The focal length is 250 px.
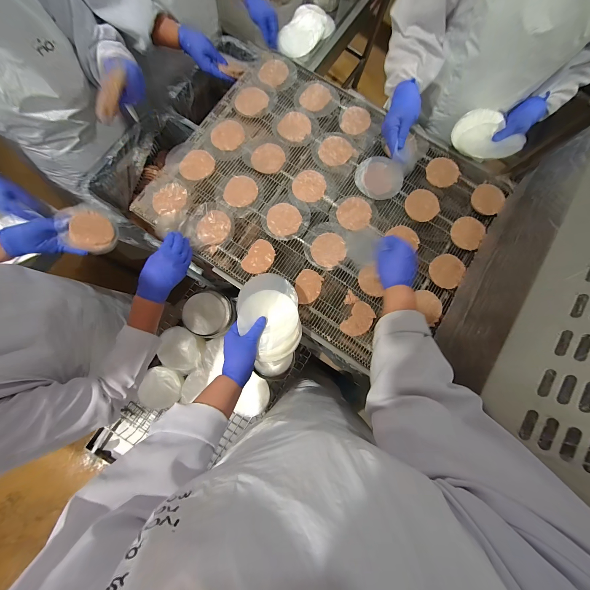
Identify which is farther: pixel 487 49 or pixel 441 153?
pixel 441 153

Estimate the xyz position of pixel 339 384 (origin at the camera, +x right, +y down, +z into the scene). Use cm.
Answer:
(19.7, 40.1, 112.5)

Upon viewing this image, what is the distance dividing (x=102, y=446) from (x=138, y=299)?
21.96 inches

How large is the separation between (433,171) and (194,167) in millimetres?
618

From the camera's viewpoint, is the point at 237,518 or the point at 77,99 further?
the point at 77,99

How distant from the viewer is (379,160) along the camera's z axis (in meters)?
0.662

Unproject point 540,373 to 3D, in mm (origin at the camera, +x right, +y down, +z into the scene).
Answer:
(321, 102, 327)

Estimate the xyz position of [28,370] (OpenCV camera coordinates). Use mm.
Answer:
(-439, 124, 414)

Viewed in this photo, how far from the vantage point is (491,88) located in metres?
0.574

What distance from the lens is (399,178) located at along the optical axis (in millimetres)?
649

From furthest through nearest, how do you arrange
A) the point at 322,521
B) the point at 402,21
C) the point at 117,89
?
the point at 402,21, the point at 117,89, the point at 322,521

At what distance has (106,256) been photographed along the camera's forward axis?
3.874 ft

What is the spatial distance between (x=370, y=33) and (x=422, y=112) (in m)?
1.499

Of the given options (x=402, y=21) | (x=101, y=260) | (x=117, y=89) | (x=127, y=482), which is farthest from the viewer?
(x=101, y=260)

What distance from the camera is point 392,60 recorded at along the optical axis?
0.587m

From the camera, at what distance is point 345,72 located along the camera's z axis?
1.825 meters

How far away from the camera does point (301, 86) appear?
2.277 feet

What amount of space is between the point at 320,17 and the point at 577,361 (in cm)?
136.1

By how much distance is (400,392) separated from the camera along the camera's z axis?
0.381m

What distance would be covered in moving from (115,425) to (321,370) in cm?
77.5

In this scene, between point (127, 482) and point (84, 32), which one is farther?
point (84, 32)

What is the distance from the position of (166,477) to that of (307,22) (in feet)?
4.718

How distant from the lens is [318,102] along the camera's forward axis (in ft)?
2.266
